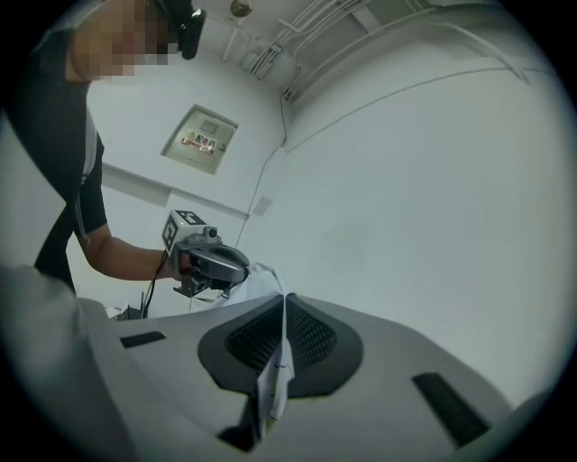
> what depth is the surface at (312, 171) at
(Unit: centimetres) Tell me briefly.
Looking through the camera, the surface at (312, 171) is about 76.1 cm away.
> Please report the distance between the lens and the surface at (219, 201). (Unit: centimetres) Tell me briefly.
Looking through the camera, the surface at (219, 201) is about 99.3 cm away.
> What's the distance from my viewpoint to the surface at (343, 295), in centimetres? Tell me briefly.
The surface at (343, 295) appears at a camera distance of 41.9 cm.
